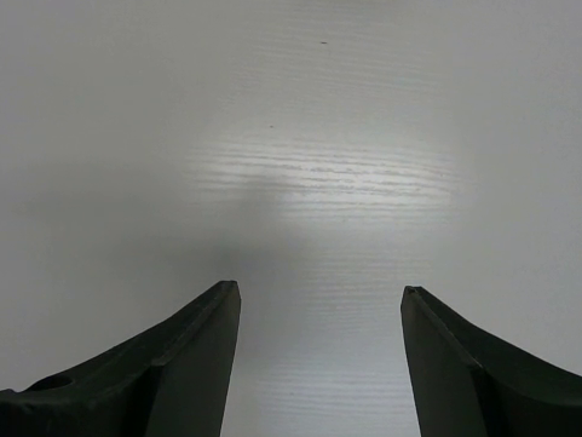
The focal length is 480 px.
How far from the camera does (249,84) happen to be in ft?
0.996

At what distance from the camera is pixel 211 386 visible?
0.378 ft

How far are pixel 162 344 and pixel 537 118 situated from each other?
12.20 inches

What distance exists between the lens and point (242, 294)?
0.311 m

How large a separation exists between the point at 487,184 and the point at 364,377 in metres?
0.156

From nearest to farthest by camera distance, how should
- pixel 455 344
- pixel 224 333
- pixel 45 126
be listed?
1. pixel 455 344
2. pixel 224 333
3. pixel 45 126

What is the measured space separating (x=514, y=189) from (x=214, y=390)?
0.890 feet

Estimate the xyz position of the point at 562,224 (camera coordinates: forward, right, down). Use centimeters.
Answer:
(32.2, 19.1, 0.4)

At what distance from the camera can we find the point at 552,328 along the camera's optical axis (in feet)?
1.068

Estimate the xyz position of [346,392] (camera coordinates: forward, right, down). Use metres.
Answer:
(0.319, 0.038, 0.118)

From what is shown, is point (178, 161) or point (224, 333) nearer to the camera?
point (224, 333)

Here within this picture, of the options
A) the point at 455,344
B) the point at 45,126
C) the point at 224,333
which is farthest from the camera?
the point at 45,126

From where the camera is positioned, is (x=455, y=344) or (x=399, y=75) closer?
(x=455, y=344)

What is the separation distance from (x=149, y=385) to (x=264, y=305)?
237mm

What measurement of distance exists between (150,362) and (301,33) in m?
0.263

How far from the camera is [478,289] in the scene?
0.320 meters

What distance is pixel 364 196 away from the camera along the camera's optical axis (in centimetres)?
31.2

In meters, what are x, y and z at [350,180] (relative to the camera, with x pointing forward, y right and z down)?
(0.311, 0.039, -0.024)

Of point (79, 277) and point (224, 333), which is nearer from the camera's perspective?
point (224, 333)

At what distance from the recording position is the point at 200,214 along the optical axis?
306 mm

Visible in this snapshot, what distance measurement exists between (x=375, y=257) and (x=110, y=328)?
0.176 m

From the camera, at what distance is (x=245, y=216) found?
30.8 centimetres

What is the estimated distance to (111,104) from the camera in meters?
0.299
